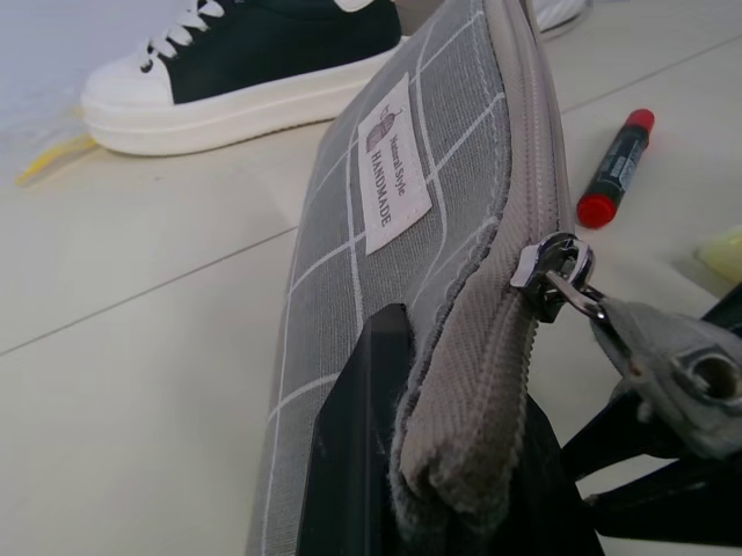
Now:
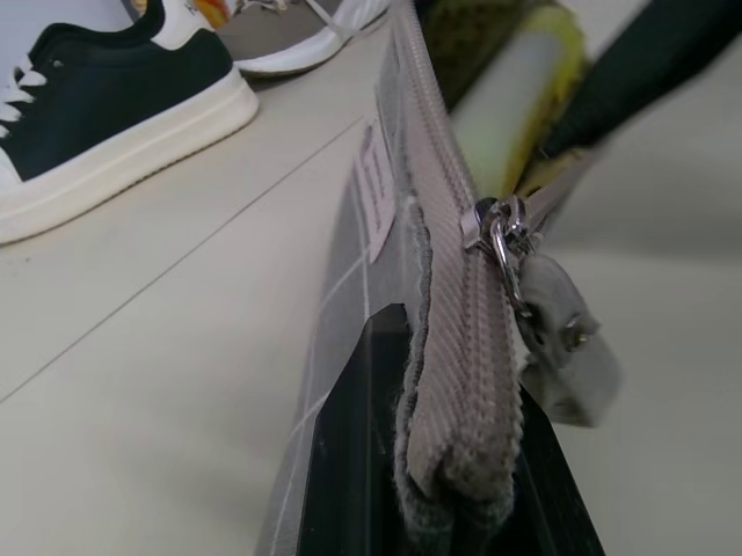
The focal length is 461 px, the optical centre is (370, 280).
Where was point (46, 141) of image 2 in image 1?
[206, 72]
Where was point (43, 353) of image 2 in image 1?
[144, 277]
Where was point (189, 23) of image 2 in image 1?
out of view
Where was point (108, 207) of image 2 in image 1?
[240, 149]
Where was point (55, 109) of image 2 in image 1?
[223, 43]
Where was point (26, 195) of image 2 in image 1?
[173, 116]
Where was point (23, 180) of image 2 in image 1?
[175, 102]
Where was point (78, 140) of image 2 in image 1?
[233, 78]
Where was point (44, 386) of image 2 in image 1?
[136, 311]
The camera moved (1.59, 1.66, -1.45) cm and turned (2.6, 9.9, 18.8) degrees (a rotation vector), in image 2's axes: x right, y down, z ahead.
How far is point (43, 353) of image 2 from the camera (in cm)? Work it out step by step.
Match in image 1: (144, 277)
Lens distortion: small
Corrected for the turn = (144, 277) rotated by (-2.6, -9.9, -18.8) degrees = (51, 394)
Parallax in y = 394 - 353 = 41 px
Pixels from centre = 394 - 280 = 114 px
Depth = (focal length * move down - pixels from centre * move ahead) / parallax = (461 * 1.66 - 114 * (-1.45)) / 41 = (765.26 - (-165.3)) / 41 = 930.56 / 41 = 22.7 cm
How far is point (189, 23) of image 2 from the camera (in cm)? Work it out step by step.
Match in image 1: out of view, so can't triangulate
Estimated depth ≈ 34.4 cm
